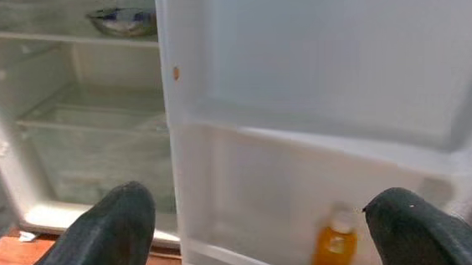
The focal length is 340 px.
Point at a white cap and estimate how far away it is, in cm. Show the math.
Location: (343, 222)
Opposite edges: (331, 218), (355, 223)
Size in the image = √((355 − 331)² + (223 − 218)²) = 25 px
True size ≈ 3.1 cm
Depth = focal length × true size ÷ size in the image = 340 × 3.1 ÷ 25 = 42.2 cm
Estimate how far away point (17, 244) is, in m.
0.816
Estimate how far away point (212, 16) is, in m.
0.384
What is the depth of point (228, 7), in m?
0.371
